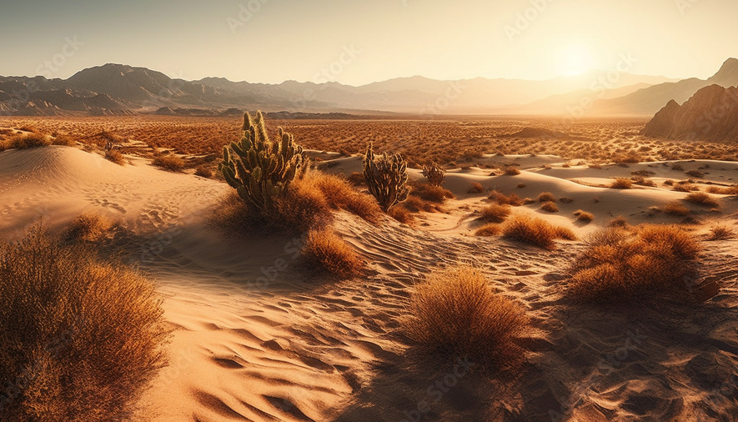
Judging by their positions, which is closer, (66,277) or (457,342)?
(66,277)

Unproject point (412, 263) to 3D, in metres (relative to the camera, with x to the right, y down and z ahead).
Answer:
(0.87, 1.05, 7.35)

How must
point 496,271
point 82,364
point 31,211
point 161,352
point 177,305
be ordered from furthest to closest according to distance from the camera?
point 31,211 → point 496,271 → point 177,305 → point 161,352 → point 82,364

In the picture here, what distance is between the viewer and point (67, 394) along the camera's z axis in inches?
91.9

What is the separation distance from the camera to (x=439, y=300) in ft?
13.5

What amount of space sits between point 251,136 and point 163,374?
595 cm

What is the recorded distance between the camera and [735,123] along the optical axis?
40.0 meters

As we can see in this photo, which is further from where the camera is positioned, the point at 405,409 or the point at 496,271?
the point at 496,271

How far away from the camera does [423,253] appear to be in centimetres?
803

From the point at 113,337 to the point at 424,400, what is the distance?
266 cm

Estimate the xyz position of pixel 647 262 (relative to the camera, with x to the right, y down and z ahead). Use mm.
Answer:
(3722, 691, 4960)

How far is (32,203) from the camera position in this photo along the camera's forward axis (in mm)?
9448

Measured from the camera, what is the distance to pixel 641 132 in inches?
2111

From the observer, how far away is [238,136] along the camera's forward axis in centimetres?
3928

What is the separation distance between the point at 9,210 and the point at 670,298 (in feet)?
44.6

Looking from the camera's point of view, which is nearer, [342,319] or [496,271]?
[342,319]

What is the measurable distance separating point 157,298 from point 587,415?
181 inches

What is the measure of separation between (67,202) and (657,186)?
78.5ft

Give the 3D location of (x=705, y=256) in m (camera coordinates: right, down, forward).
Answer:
(5.04, 0.69, 5.58)

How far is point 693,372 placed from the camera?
349 centimetres

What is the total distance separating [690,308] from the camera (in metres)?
4.43

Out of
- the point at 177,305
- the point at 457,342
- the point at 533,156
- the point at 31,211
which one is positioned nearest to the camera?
the point at 457,342

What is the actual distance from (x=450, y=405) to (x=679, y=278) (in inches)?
151
